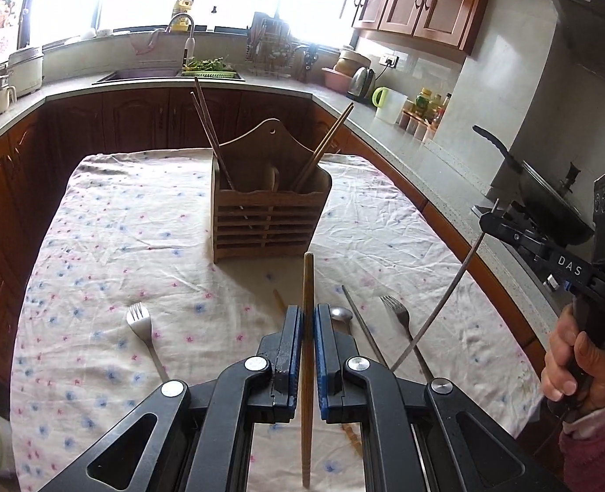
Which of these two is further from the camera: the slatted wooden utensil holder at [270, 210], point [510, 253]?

point [510, 253]

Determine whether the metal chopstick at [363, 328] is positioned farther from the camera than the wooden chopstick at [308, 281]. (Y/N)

Y

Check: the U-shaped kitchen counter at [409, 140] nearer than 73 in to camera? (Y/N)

Y

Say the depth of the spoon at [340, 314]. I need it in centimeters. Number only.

34.5

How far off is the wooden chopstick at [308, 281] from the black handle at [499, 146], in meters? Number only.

0.794

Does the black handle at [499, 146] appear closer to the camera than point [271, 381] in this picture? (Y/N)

N

